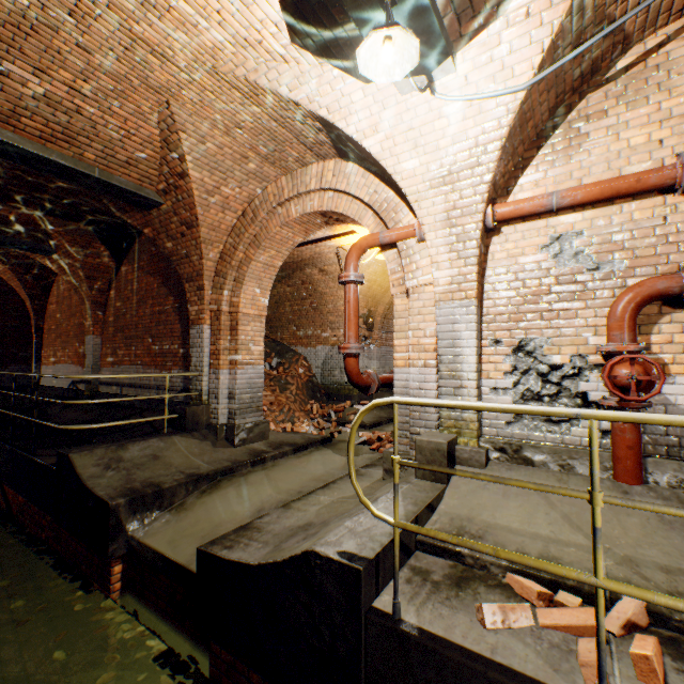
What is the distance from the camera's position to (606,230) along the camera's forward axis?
3.40 m

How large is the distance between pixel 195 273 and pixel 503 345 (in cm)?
562

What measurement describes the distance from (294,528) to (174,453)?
125 inches

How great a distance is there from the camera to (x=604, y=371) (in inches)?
110

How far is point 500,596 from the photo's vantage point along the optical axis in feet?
7.40

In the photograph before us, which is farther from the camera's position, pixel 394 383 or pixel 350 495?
pixel 394 383

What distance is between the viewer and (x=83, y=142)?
4.68m

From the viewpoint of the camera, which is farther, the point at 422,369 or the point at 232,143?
the point at 232,143

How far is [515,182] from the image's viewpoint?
3.89 m

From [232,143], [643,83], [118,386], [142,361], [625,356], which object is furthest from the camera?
[118,386]

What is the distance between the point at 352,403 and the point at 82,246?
322 inches

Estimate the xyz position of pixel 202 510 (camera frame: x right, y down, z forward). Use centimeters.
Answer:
(-177, 214, 435)

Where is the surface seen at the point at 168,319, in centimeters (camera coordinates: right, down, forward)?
(-393, -52, 773)

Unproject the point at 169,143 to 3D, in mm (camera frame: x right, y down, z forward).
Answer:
(-2466, -2833, 4887)

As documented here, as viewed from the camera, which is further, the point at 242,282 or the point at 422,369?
the point at 242,282

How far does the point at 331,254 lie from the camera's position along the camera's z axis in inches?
382

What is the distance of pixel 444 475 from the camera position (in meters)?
3.57

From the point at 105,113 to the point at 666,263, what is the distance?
6.47 meters

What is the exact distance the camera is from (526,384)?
3721 millimetres

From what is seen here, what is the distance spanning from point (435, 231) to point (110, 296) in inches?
361

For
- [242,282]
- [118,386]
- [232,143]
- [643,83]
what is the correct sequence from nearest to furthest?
[643,83]
[232,143]
[242,282]
[118,386]

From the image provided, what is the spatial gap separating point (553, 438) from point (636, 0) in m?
3.98

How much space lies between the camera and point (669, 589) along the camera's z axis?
7.06 feet
